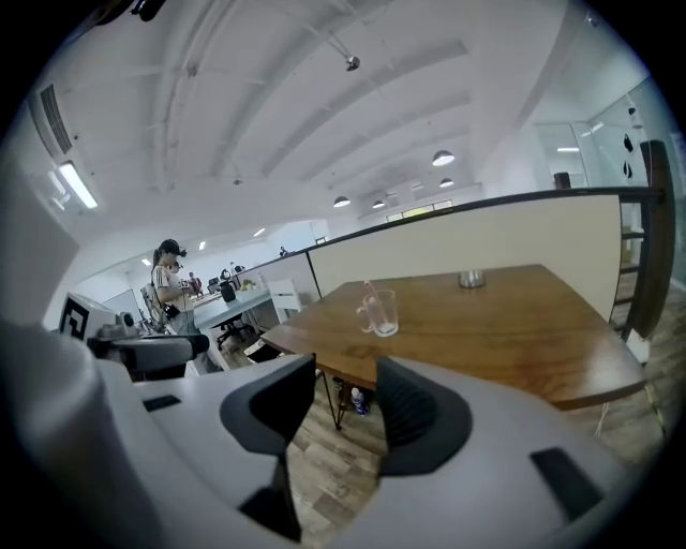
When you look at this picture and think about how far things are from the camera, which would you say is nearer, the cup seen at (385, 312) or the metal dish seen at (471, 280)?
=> cup
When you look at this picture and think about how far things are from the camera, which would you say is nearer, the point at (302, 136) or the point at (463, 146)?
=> point at (302, 136)
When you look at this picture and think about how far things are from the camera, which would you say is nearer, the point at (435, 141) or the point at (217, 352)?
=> point at (217, 352)
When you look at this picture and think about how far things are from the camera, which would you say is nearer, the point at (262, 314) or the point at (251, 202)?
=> point at (262, 314)
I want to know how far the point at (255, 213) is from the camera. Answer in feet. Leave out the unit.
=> 12.6
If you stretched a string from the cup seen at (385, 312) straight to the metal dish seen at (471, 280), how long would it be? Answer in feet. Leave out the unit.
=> 1.2
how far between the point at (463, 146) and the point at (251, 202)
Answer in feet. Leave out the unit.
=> 20.7
